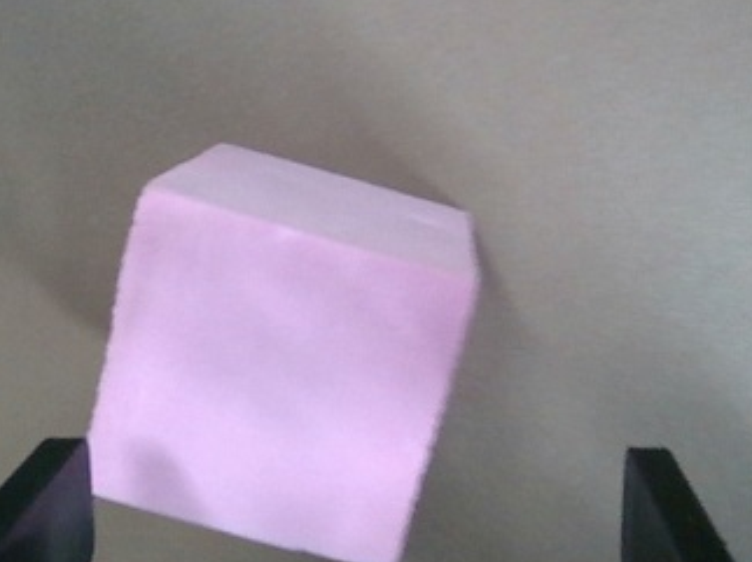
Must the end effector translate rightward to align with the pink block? no
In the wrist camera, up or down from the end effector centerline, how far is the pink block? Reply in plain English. I'd say 3.4 centimetres up.
